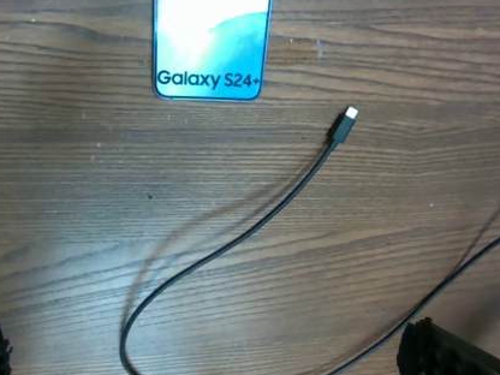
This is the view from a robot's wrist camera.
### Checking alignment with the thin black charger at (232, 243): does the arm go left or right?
Right.

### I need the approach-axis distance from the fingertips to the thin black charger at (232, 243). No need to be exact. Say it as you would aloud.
Two hundred nine millimetres.

